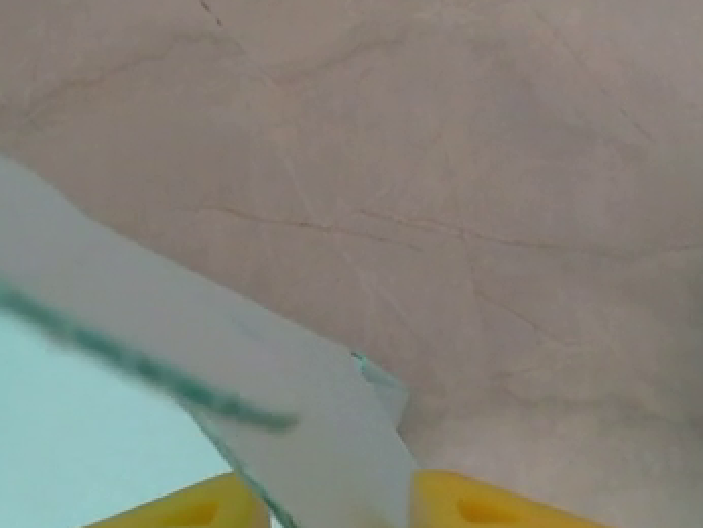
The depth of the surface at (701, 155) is 21.4 centimeters.
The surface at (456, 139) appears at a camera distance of 22.8 centimeters.
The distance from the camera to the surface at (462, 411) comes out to 20.7 centimeters.
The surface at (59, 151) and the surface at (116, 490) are 10.8 centimeters apart.
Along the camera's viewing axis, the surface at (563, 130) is 22.3 centimeters out.
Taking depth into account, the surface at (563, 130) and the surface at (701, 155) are 3.6 centimeters apart.
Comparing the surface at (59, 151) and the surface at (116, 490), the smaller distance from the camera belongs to the surface at (116, 490).
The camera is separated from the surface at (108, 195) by 24.3 centimeters.
